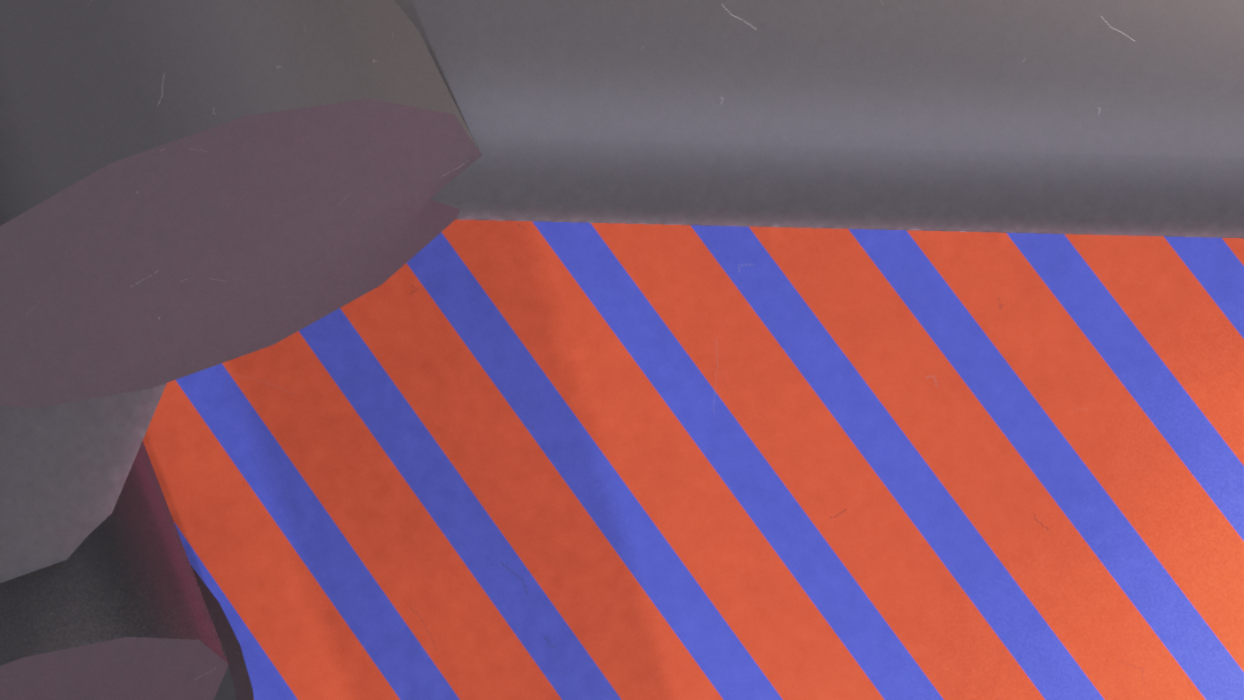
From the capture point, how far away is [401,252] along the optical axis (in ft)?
2.753

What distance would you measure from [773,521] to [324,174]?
42.5cm

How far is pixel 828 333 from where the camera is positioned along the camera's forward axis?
122.7cm

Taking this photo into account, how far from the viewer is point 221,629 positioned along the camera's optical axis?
116.0cm

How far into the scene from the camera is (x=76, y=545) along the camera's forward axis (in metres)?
0.963

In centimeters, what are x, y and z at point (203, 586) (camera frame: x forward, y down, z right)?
(116.6, 5.4, -9.5)

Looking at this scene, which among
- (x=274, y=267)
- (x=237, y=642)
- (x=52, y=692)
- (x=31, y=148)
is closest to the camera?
(x=31, y=148)

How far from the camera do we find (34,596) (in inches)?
37.64

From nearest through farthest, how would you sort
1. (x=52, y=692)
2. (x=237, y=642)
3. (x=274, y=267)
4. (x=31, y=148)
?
1. (x=31, y=148)
2. (x=274, y=267)
3. (x=52, y=692)
4. (x=237, y=642)

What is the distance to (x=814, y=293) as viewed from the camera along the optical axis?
1231 mm

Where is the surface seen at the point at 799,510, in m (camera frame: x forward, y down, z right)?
(1.210, 0.038, 0.042)

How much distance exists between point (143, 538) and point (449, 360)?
9.77 inches

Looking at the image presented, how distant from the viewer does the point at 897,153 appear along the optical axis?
0.826 m

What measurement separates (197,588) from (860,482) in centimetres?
25.4

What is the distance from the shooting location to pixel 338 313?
122.5 cm

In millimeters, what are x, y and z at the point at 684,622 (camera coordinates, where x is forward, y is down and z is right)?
(1199, 64, 15)

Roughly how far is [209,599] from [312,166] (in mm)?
383

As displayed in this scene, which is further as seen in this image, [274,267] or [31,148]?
[274,267]

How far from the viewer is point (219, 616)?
1.162 metres

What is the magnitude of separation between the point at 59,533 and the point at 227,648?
0.215m

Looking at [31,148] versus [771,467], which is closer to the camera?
[31,148]

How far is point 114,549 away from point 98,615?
0.055 feet
